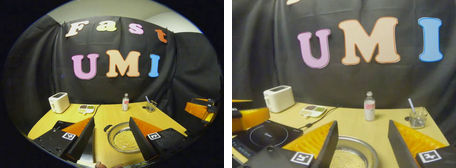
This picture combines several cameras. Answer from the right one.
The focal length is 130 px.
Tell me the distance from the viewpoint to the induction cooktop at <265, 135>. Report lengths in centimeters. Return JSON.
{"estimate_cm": 46.1}
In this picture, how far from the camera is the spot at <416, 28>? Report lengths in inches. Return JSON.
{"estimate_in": 25.1}
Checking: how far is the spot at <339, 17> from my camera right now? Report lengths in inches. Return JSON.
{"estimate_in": 29.7}
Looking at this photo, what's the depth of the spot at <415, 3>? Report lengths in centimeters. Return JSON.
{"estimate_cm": 58.6}
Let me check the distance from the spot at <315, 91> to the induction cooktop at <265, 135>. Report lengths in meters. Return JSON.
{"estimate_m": 0.558}
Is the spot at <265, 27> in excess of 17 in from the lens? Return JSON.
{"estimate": true}
